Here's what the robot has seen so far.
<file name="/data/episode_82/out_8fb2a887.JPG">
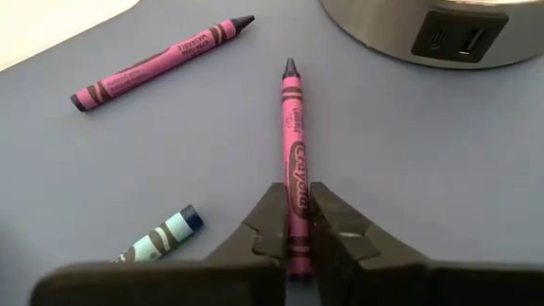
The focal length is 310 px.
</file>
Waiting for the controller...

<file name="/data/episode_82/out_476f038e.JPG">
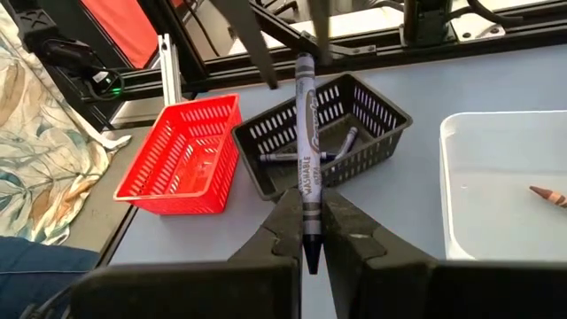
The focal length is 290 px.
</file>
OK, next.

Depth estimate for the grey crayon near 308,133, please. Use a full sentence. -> Measured from the camera, the grey crayon near 308,133 is 4.4 inches away.
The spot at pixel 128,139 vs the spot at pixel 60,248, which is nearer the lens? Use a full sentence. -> Between the spot at pixel 128,139 and the spot at pixel 60,248, the one more in the foreground is the spot at pixel 60,248.
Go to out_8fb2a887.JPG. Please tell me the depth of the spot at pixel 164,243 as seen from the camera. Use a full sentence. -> The distance between the lens and the spot at pixel 164,243 is 4.0 inches.
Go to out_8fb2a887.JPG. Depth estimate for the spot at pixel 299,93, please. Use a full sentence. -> The spot at pixel 299,93 appears at a camera distance of 4.9 inches.
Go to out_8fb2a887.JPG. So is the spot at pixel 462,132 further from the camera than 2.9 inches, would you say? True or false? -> true
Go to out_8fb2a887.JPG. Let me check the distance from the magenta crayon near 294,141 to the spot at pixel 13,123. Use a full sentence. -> The distance from the magenta crayon near 294,141 to the spot at pixel 13,123 is 4.8 inches.
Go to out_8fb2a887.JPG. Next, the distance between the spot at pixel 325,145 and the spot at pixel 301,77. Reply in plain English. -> Straight-line distance, the spot at pixel 325,145 to the spot at pixel 301,77: 1.4 inches.
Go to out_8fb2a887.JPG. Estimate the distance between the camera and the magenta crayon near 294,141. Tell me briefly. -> The magenta crayon near 294,141 sits 4.5 inches from the camera.
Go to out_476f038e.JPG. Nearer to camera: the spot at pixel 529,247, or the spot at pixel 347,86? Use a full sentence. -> Out of the spot at pixel 529,247 and the spot at pixel 347,86, closest to the camera is the spot at pixel 529,247.
